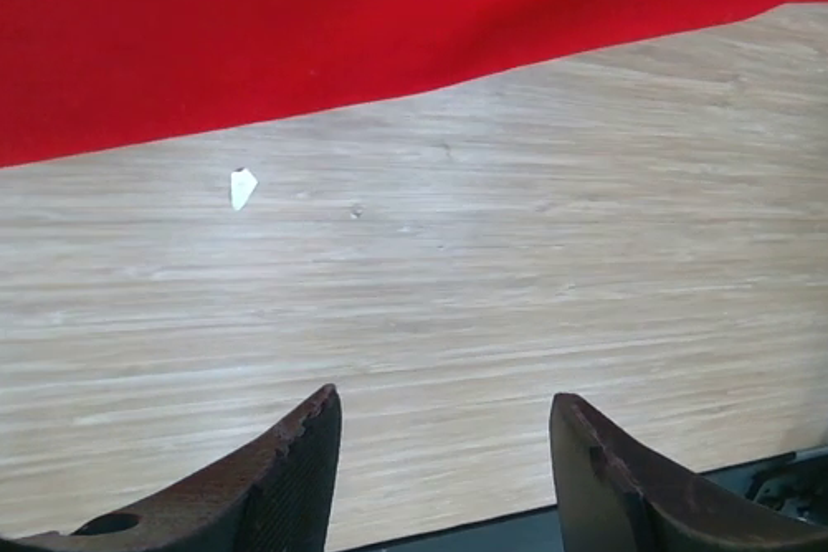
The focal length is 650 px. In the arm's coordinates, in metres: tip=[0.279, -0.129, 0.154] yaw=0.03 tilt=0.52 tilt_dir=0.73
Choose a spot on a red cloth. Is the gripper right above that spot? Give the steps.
Red cloth: pixel (90, 37)
Going straight down, the gripper lands at: (308, 198)
Gap right in the picture ≈ -0.062 m
Gap up in the picture ≈ 0.065 m
Picture right, in the arm's axes = (cos(yaw), sin(yaw)) = (cos(0.03), sin(0.03)) = (1.000, 0.030)
Picture up, in the arm's axes = (-sin(yaw), cos(yaw)) = (-0.030, 1.000)
Move = gap right * picture right + gap up * picture up = -0.062 * (1.000, 0.030) + 0.065 * (-0.030, 1.000) = (-0.064, 0.063) m
Target = tip + move = (0.279, -0.129) + (-0.064, 0.063) = (0.215, -0.066) m
Length of the move = sqrt((-0.064)^2 + 0.063^2) = 0.090 m
Lined up (within 0.02 m)? 0.090 >= 0.02, so no
